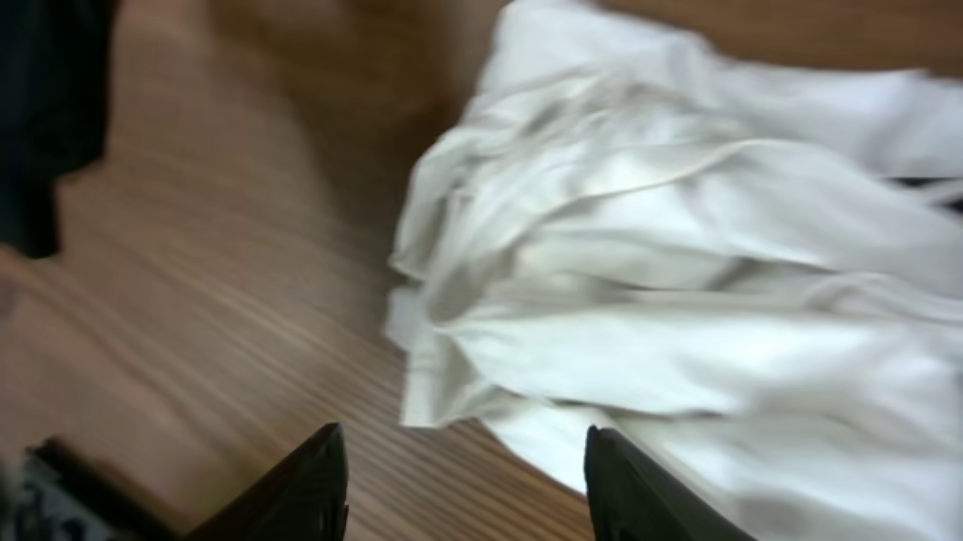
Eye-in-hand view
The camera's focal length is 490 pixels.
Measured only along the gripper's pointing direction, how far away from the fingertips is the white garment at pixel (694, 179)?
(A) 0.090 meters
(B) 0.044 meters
A
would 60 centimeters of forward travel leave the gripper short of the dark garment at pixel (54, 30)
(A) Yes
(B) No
B
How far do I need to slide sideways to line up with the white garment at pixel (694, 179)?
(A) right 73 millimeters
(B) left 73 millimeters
A
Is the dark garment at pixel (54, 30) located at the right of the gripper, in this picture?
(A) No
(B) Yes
A
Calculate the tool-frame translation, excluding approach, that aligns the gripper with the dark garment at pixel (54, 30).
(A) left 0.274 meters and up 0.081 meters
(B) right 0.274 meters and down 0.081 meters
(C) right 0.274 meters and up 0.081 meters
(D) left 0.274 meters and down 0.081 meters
A
